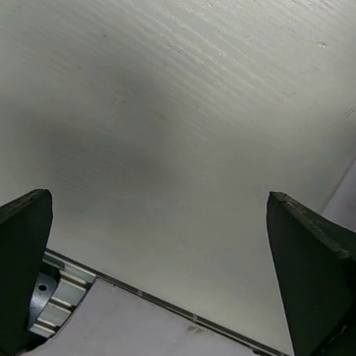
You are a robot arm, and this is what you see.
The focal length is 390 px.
would 7 cm of forward travel leave the gripper short of the metal rail near 60,295
=> No
Which way should I jog the tool to line it up with the metal rail near 60,295, left or right?
=> left
